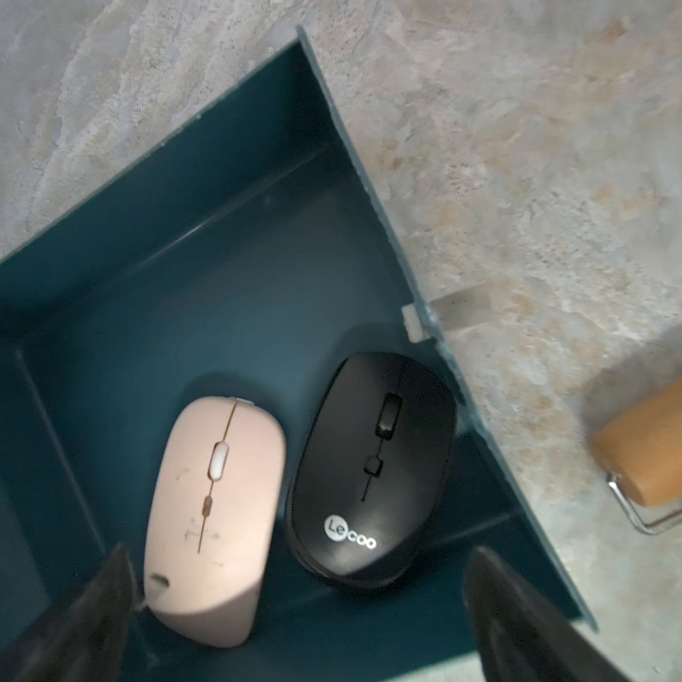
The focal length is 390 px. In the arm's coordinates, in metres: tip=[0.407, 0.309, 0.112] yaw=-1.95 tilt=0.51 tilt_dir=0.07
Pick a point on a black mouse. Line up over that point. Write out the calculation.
Black mouse: at (369, 481)
Going straight down, the gripper lands at: (349, 483)
Offset right in the picture: about 0.008 m
Offset up in the picture: about 0.001 m
Picture right, in the arm's axes = (cos(yaw), sin(yaw)) = (cos(-1.95), sin(-1.95)) = (-0.370, -0.929)
Picture up, in the arm's axes = (-sin(yaw), cos(yaw)) = (0.929, -0.370)
Move = offset right * picture right + offset up * picture up = 0.008 * (-0.370, -0.929) + 0.001 * (0.929, -0.370) = (-0.002, -0.008) m
Target = tip + move = (0.407, 0.309) + (-0.002, -0.008) = (0.405, 0.301) m
Length of the move = sqrt((-0.002)^2 + (-0.008)^2) = 0.008 m
Already lined up (within 0.02 m)? 0.008 < 0.02, so yes
